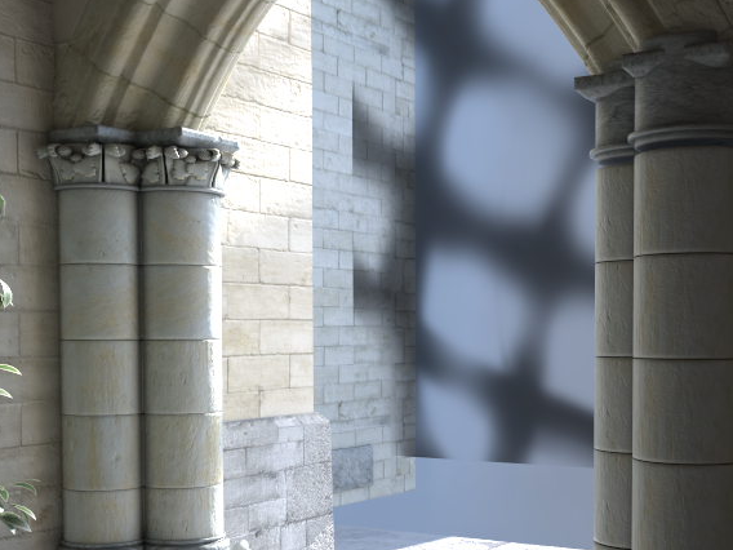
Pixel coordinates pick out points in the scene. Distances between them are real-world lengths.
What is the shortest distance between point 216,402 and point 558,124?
1.97 m

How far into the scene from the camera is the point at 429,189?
16.7ft

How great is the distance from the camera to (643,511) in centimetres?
251

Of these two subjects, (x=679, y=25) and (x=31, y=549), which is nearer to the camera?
(x=679, y=25)

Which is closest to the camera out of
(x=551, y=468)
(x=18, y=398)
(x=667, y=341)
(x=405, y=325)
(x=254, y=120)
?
(x=667, y=341)

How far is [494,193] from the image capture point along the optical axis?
4.90 meters

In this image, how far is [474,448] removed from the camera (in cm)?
489

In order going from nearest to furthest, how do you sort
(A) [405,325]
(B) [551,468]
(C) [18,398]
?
(C) [18,398]
(A) [405,325]
(B) [551,468]

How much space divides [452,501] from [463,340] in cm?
514

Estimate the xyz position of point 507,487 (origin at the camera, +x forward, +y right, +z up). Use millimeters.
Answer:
(9494, 1191, -1790)

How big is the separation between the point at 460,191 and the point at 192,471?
1.97 metres

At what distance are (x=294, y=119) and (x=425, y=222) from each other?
0.79m

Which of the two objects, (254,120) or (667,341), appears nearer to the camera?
(667,341)

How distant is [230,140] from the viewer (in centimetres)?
372

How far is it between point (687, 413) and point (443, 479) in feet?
24.8

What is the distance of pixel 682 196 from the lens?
2483 millimetres

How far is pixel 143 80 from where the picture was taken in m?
3.61

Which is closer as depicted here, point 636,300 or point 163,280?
point 636,300

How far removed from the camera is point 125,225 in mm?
3581

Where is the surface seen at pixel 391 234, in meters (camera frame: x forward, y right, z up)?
(5.18, 0.12, 0.18)

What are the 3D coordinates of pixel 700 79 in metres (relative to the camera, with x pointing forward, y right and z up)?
(2.49, 0.72, 0.42)

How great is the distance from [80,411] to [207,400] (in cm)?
38

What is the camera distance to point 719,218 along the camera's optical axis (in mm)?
2470
